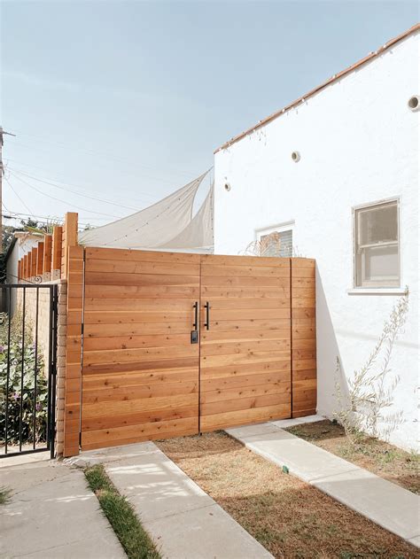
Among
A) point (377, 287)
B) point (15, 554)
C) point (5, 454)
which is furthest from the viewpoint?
point (377, 287)

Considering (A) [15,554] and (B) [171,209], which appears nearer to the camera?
(A) [15,554]

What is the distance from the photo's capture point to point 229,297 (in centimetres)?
487

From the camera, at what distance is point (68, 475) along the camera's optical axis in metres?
3.55

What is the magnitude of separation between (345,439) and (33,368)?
4.33 metres

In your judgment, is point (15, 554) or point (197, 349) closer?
point (15, 554)

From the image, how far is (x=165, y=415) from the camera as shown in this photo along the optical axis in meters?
4.45

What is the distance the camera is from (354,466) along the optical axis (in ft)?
12.6

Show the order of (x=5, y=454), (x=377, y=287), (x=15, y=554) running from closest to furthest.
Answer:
(x=15, y=554)
(x=5, y=454)
(x=377, y=287)

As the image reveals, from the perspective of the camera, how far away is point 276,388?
5180mm

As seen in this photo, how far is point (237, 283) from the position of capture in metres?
4.92

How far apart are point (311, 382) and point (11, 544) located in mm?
4102

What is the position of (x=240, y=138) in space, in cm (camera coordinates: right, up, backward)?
(61, 281, -741)

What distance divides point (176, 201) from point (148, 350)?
3.86m

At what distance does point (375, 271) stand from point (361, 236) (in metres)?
0.51

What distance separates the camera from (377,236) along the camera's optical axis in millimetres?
4789

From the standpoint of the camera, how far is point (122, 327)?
4.23 meters

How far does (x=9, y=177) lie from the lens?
18.0 meters

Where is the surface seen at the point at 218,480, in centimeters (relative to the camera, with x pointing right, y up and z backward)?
(8, -190, -351)

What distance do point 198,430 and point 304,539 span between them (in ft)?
7.10

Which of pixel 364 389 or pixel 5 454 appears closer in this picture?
pixel 5 454

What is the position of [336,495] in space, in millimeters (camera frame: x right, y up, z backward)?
(1097, -1878, -3223)

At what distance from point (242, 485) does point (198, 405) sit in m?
1.34
